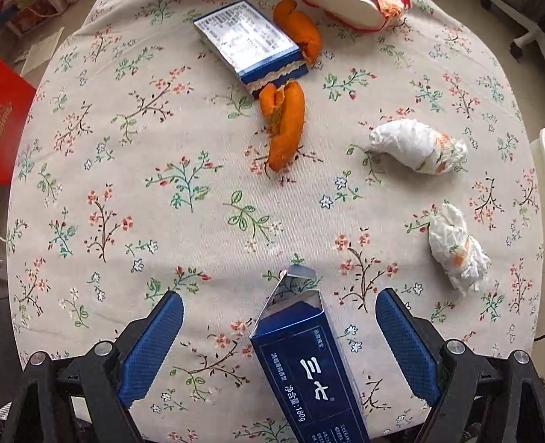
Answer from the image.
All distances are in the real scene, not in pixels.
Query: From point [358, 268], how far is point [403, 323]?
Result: It comes to 9.6 centimetres.
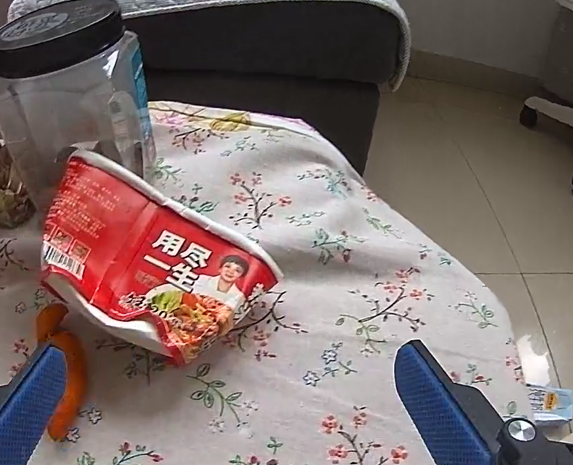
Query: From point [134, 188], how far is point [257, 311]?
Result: It comes to 10.8 centimetres.
